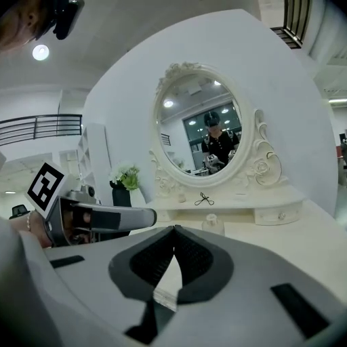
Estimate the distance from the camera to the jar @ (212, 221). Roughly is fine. About 26 cm
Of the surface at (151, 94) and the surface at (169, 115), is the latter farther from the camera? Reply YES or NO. NO
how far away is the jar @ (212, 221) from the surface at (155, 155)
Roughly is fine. About 48 cm
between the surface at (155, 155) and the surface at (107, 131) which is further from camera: The surface at (107, 131)
